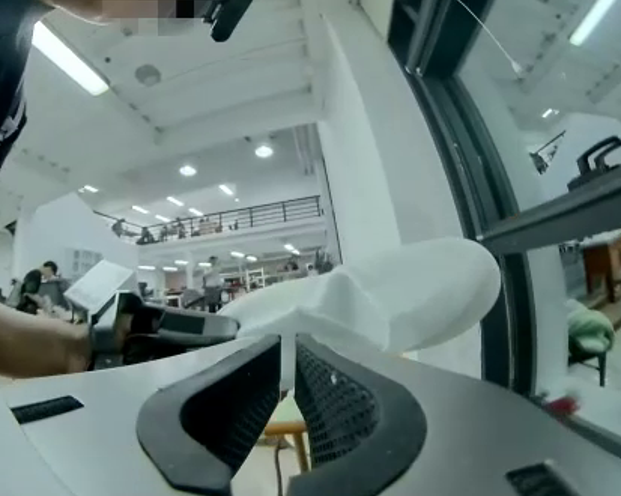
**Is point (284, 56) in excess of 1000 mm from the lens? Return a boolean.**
true

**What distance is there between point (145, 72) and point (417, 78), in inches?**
That's roughly 67.1 in.

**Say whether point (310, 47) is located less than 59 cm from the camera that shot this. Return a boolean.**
false

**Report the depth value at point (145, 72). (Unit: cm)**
I'd say 105.9 cm.

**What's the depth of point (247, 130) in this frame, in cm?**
Estimated at 211.0 cm.

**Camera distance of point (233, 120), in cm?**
Approximately 210.7 cm.

